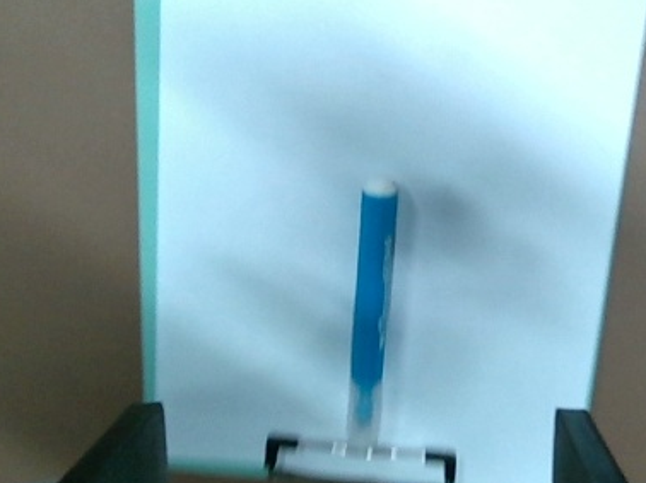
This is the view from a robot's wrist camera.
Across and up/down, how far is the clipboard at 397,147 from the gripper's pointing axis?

right by 0.7 cm, then up by 6.0 cm

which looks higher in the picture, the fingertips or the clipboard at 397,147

the clipboard at 397,147

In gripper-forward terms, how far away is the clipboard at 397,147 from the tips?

14.1 cm

